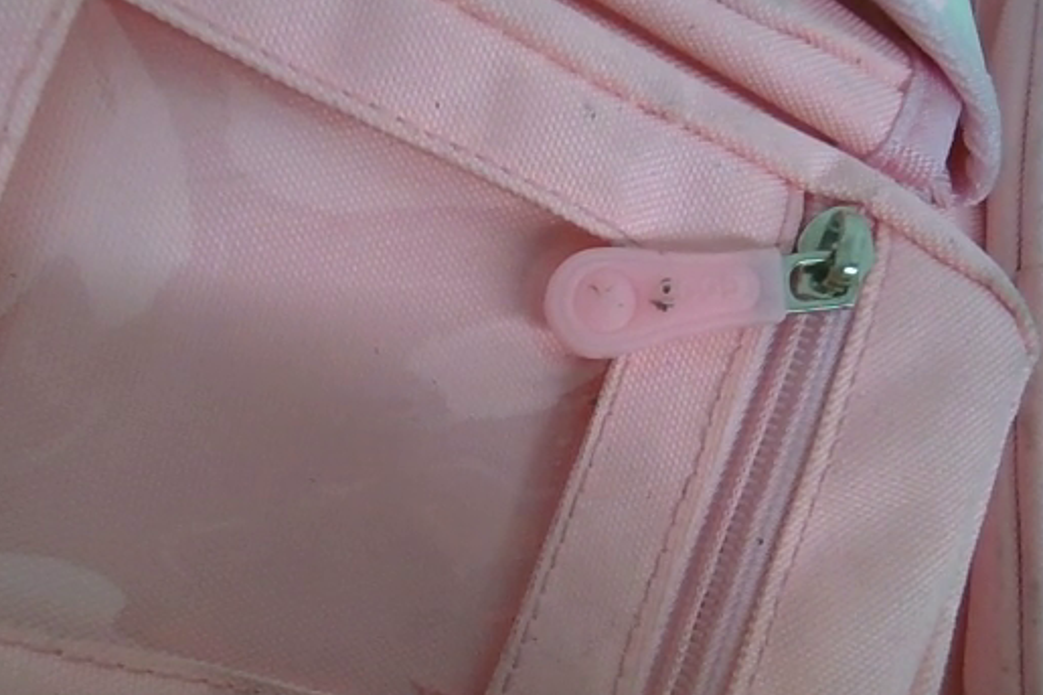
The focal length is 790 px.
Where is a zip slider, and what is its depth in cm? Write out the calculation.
Pixel: (616, 302)
Opposite edges: (545, 314), (873, 249)
Span in pixels = sqrt((873 - 545)^2 + (314 - 249)^2) = 334 px
Physical span ≈ 4.7 cm
Depth = focal length * physical span / span in pixels = 790 * 4.7 / 334 = 11.1 cm
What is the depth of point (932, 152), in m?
0.114
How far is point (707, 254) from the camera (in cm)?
10.5
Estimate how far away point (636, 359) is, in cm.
10.8
